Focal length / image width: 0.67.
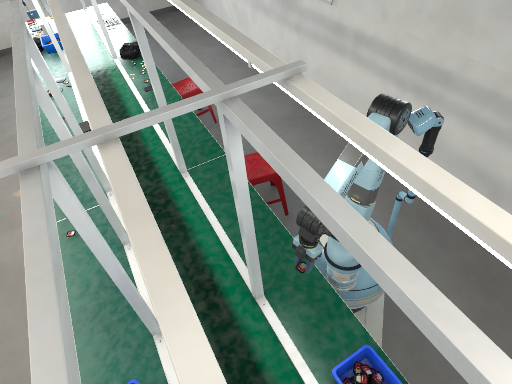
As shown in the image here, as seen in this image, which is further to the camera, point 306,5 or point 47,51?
point 47,51

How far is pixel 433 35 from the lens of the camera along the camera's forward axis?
2.326 meters

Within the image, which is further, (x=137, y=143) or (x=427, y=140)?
(x=137, y=143)

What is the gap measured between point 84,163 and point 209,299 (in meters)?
0.784

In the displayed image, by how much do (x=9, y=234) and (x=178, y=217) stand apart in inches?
77.76

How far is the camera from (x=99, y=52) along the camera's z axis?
3650 mm

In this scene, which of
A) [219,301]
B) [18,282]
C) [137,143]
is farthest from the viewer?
[18,282]

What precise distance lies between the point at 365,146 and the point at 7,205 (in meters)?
3.565

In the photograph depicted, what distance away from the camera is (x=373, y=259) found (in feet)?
1.595

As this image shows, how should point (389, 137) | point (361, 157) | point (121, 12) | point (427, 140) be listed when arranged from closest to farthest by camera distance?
point (389, 137) → point (361, 157) → point (427, 140) → point (121, 12)

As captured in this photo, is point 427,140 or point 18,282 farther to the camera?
point 18,282

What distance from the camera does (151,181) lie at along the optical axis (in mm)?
2147

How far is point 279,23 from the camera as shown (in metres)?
3.977

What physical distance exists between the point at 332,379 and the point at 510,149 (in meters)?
1.838

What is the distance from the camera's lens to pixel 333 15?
312.0 centimetres

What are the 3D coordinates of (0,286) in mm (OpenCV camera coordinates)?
(-1900, 703, 2597)

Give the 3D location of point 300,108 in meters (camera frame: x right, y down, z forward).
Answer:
(0.500, -0.938, 3.925)

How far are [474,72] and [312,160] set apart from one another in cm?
145.6

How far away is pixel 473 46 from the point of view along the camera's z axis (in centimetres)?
211.8

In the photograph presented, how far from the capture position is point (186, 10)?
4.470 ft

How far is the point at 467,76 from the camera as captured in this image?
2228 mm

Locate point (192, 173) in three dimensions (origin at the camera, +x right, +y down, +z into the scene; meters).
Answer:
(-0.393, -0.114, 2.160)

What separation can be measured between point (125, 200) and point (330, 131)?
10.463 feet
